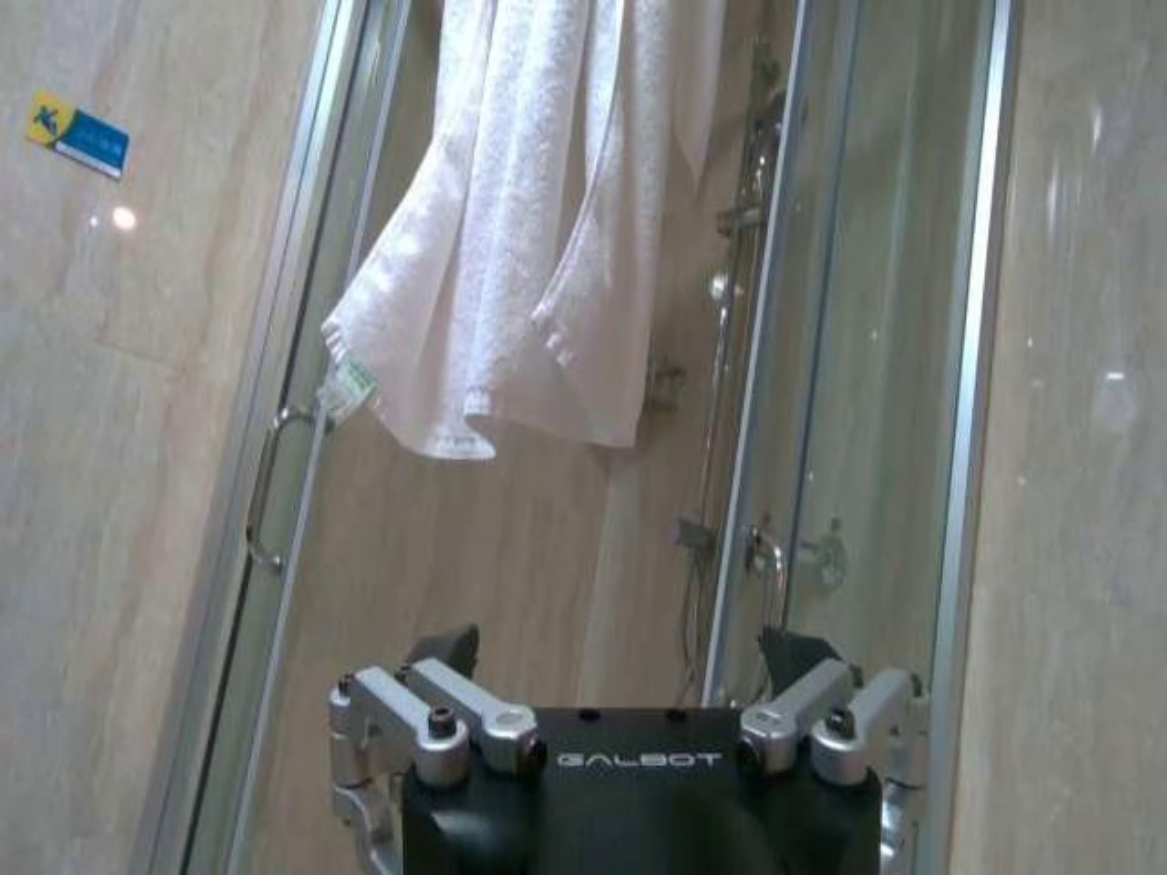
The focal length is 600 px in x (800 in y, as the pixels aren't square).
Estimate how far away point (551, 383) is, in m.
0.536
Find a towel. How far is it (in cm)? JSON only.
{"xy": [496, 308], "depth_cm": 50.0}
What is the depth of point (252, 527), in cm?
70.8
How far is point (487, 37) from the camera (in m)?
0.603
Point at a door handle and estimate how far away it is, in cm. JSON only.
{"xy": [268, 560], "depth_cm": 72.4}
